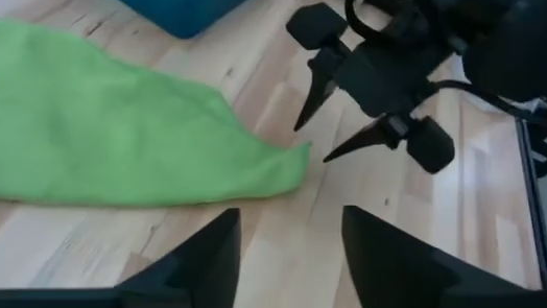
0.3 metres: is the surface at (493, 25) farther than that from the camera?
no
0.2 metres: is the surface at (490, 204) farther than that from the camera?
yes
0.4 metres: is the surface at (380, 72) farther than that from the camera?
no
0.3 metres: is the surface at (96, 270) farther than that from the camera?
no
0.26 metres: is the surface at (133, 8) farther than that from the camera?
yes
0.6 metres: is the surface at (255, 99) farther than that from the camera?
no
